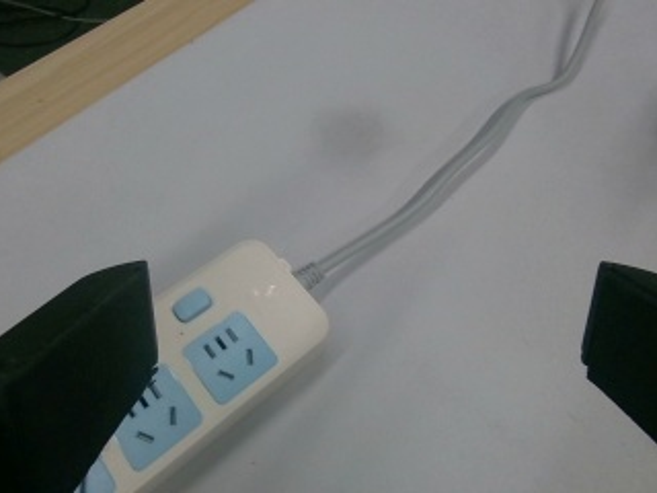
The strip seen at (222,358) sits 21.0 cm from the camera.
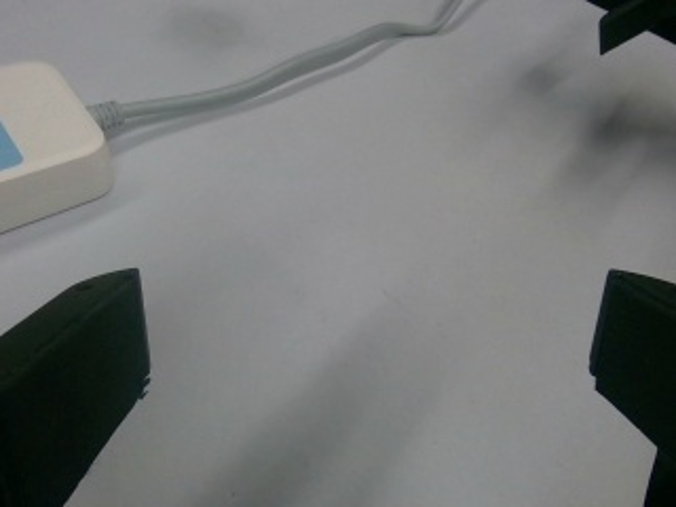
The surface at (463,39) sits 38.3 cm from the camera.
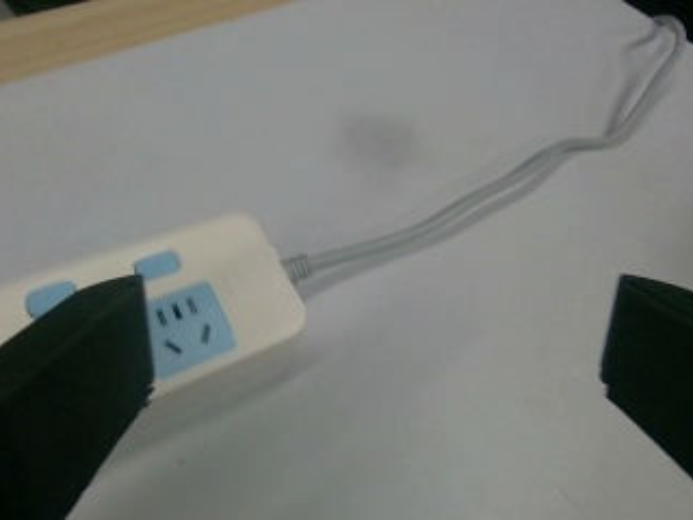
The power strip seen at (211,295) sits 19.8 cm from the camera.
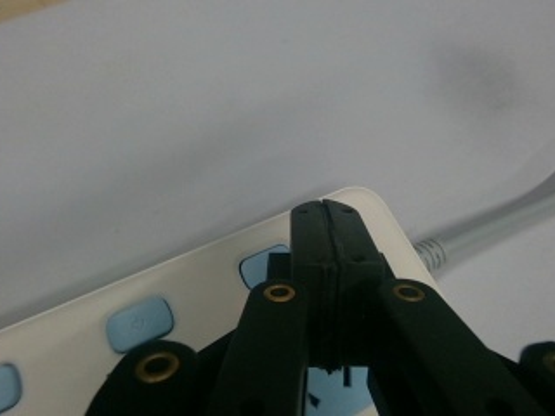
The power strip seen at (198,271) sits 12.0 cm from the camera.
